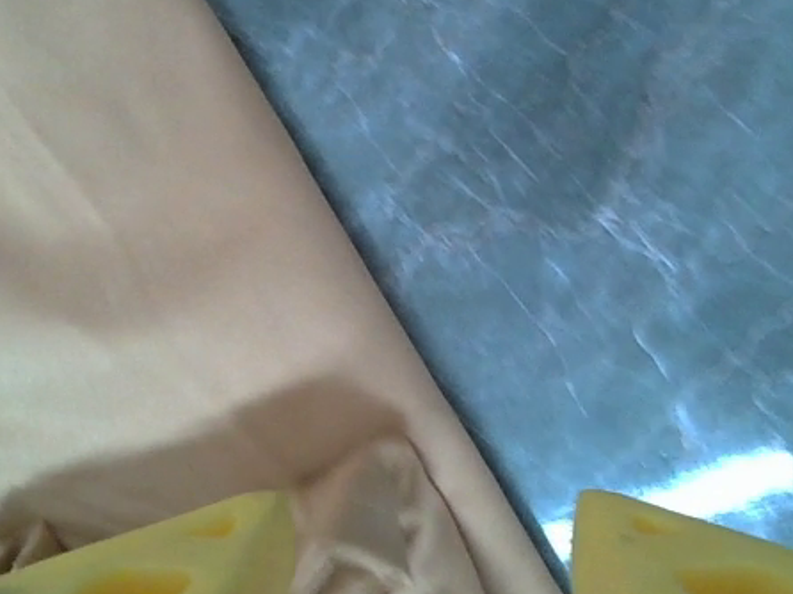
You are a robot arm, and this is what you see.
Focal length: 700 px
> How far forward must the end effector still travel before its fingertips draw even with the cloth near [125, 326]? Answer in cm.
I'd say 6.9 cm.
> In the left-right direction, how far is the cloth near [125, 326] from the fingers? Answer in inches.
Roughly 2.8 in left.
